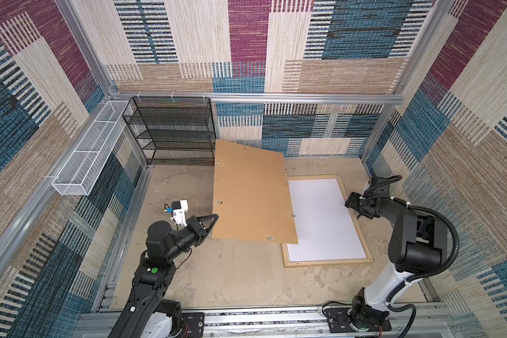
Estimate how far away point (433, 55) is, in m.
0.802
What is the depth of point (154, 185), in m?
1.135
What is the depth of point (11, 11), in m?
0.561
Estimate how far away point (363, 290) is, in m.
0.684
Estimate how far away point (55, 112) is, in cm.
69.0
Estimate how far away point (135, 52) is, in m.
0.835
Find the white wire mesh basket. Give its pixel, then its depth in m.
(79, 173), 0.720 m
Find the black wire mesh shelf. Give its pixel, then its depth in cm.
(159, 123), 108.3 cm
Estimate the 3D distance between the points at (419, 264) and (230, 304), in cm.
58.0
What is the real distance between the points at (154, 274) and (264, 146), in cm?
84.9
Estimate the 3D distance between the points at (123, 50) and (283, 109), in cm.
67.4
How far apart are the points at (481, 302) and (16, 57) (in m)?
1.417
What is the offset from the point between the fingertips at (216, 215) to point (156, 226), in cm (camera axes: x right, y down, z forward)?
-13.2, 0.4, -15.8
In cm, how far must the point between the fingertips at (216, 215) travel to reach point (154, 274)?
25.0
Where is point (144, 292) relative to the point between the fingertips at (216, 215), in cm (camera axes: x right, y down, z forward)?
-13.8, 14.3, -21.4
